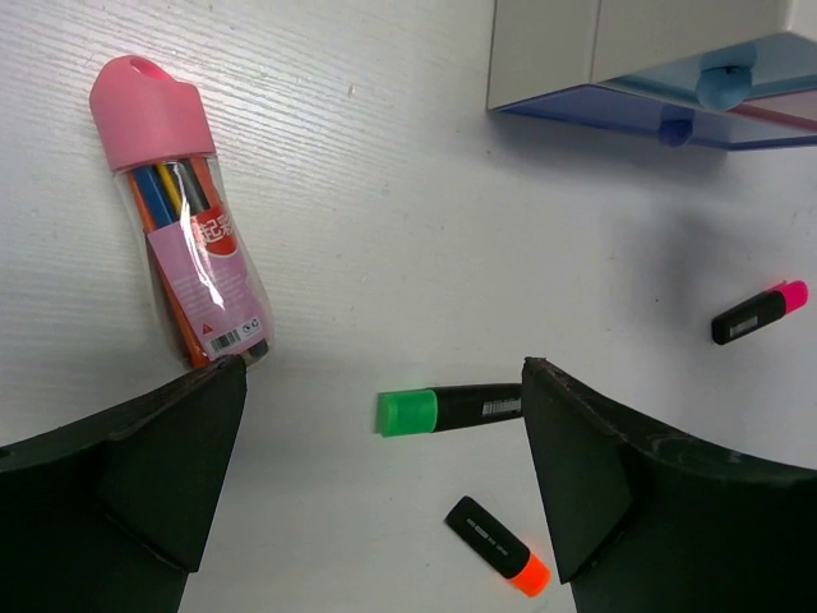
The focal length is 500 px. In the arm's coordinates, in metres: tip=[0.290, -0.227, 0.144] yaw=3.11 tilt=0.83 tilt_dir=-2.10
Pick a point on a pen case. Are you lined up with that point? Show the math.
Pen case: pixel (211, 303)
Spot straight below the gripper: (276, 303)
Error right in the image ~ -0.037 m
Error up in the image ~ 0.009 m
Image right, in the arm's axes = (cos(yaw), sin(yaw)) = (cos(3.11), sin(3.11)) = (-1.000, 0.032)
Image up, in the arm's axes = (-sin(yaw), cos(yaw)) = (-0.032, -1.000)
Move = error right * image right + error up * image up = -0.037 * (-1.000, 0.032) + 0.009 * (-0.032, -1.000) = (0.037, -0.010) m
New position = tip + move = (0.290, -0.227) + (0.037, -0.010) = (0.327, -0.237) m
Distance to move = sqrt(0.037**2 + (-0.010)**2) = 0.038 m
Lined up (within 0.02 m)? 0.038 >= 0.02, so no
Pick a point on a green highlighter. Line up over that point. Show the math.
Green highlighter: pixel (435, 409)
Spot straight below the gripper: (276, 303)
Error right in the image ~ 0.088 m
Error up in the image ~ -0.068 m
Image right, in the arm's axes = (cos(yaw), sin(yaw)) = (cos(3.11), sin(3.11)) = (-1.000, 0.032)
Image up, in the arm's axes = (-sin(yaw), cos(yaw)) = (-0.032, -1.000)
Move = error right * image right + error up * image up = 0.088 * (-1.000, 0.032) + (-0.068) * (-0.032, -1.000) = (-0.086, 0.071) m
New position = tip + move = (0.290, -0.227) + (-0.086, 0.071) = (0.204, -0.156) m
Distance to move = sqrt((-0.086)**2 + 0.071**2) = 0.112 m
Lined up before the move (within 0.02 m)? 0.112 >= 0.02, so no
